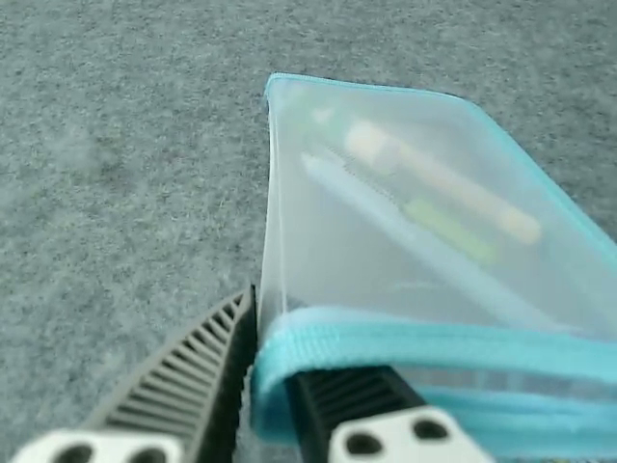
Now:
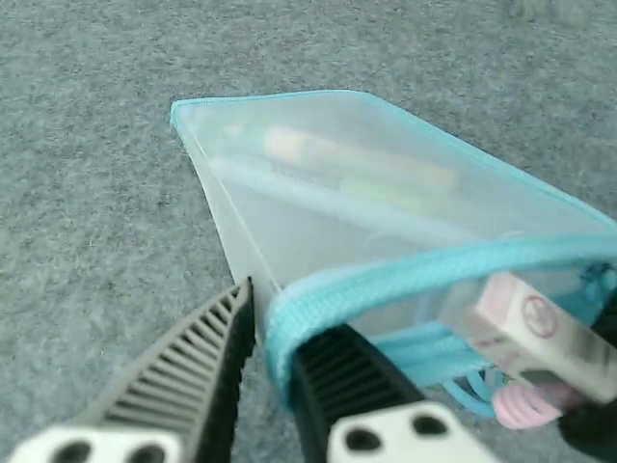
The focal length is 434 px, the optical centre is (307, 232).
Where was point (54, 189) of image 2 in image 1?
[190, 150]
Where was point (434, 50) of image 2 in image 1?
[584, 43]
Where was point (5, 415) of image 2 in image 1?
[136, 357]
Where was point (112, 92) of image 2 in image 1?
[246, 59]
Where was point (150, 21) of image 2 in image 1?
out of view
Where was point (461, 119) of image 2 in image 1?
[610, 121]
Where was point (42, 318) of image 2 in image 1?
[175, 271]
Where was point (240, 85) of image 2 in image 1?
[372, 63]
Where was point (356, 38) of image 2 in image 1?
[497, 22]
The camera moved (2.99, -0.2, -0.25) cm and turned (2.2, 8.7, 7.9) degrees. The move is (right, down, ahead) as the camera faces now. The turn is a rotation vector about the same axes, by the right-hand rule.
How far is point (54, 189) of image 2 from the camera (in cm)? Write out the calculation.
Same point in image 1: (190, 150)
Lens distortion: small
Corrected for the turn = (190, 150) rotated by (-2.2, -8.7, -7.9) degrees = (107, 185)
Shift in x = 107 - 54 = 53 px
Pixels from centre = 107 - 307 = -200 px
Depth = (focal length * move right - pixels from centre * move ahead) / shift = (434 * 2.99 - (-200) * (-0.25)) / 53 = (1297.66 - 50) / 53 = 1247.66 / 53 = 23.5 cm
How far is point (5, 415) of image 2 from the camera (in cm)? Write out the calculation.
Same point in image 1: (136, 357)
Lens distortion: small
Corrected for the turn = (136, 357) rotated by (-2.2, -8.7, -7.9) degrees = (74, 414)
Shift in x = 74 - 5 = 69 px
Pixels from centre = 74 - 307 = -233 px
Depth = (focal length * move right - pixels from centre * move ahead) / shift = (434 * 2.99 - (-233) * (-0.25)) / 69 = (1297.66 - 58.25) / 69 = 1239.41 / 69 = 18.0 cm
